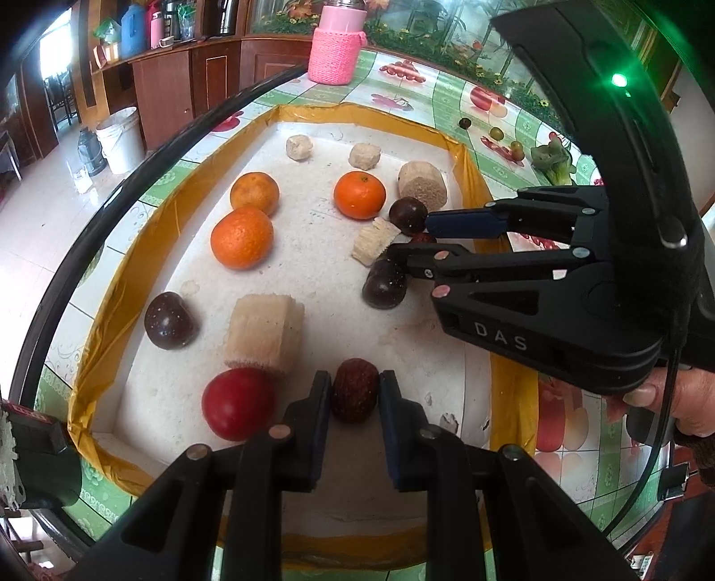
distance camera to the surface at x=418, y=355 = 6 inches.
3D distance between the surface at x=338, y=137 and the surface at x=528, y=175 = 12 inches.
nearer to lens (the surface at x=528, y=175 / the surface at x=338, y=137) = The surface at x=338, y=137.
